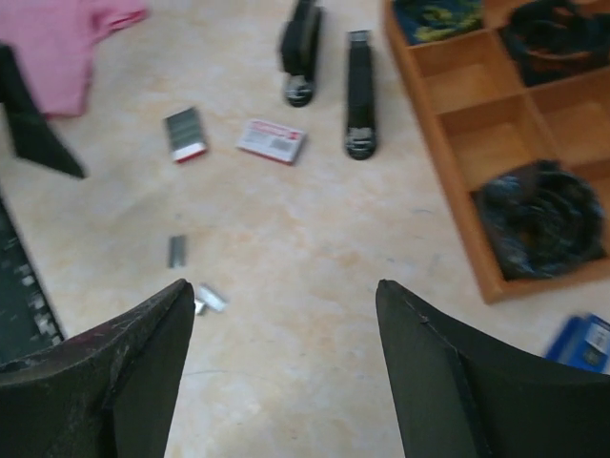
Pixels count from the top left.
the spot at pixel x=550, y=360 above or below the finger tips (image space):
below
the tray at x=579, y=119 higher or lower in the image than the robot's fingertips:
higher
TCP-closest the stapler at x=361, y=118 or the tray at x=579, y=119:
the stapler
